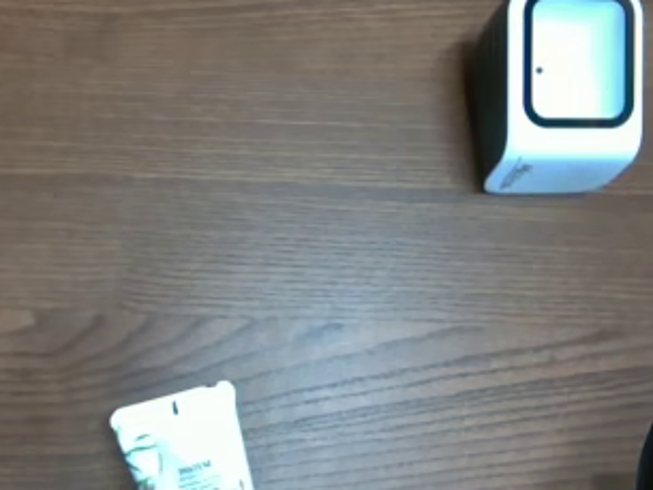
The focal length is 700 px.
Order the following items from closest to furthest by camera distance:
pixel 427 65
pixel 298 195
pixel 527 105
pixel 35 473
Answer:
pixel 35 473, pixel 527 105, pixel 298 195, pixel 427 65

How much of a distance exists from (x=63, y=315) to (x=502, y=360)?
27.6 cm

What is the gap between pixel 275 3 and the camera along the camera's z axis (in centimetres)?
49.1

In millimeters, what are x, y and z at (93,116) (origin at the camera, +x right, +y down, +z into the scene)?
(-154, -85, 444)

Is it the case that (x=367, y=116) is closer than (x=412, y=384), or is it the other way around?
(x=412, y=384)

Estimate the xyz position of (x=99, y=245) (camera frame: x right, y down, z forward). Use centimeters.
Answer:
(-14.2, 0.0, 42.6)

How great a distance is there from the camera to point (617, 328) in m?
0.479

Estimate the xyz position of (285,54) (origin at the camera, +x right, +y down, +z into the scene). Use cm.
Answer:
(-2.9, -13.4, 48.3)

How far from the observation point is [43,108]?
440mm

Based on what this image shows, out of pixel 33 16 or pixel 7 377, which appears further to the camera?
pixel 33 16

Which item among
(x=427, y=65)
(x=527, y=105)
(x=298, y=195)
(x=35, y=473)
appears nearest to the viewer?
(x=35, y=473)

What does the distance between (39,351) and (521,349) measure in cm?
30.0

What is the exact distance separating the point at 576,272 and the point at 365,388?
16.7cm

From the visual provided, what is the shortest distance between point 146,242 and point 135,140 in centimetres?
7.0

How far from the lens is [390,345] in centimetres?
44.6

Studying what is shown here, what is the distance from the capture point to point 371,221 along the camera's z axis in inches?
18.27

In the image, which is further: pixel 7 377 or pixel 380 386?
pixel 380 386

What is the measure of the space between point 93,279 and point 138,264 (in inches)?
1.13

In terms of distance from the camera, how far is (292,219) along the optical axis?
45.4 centimetres

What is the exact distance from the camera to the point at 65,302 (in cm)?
41.3

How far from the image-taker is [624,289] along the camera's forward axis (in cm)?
48.7

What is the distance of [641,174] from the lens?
51.3 centimetres

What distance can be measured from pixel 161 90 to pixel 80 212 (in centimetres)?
10.0
